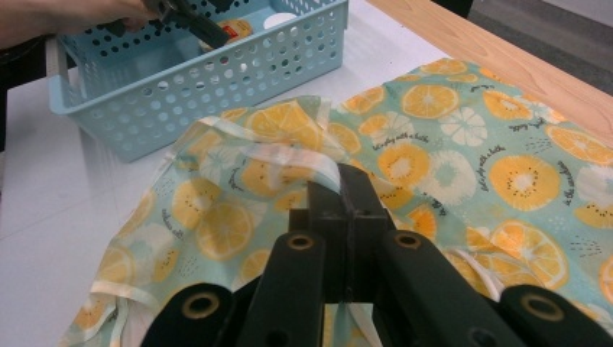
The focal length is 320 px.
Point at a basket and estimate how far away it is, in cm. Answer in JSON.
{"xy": [148, 84], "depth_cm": 26.8}
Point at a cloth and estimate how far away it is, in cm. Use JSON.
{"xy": [490, 175], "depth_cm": 24.9}
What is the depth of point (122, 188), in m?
0.30
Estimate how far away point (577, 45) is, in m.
1.28
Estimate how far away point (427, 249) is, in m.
0.07
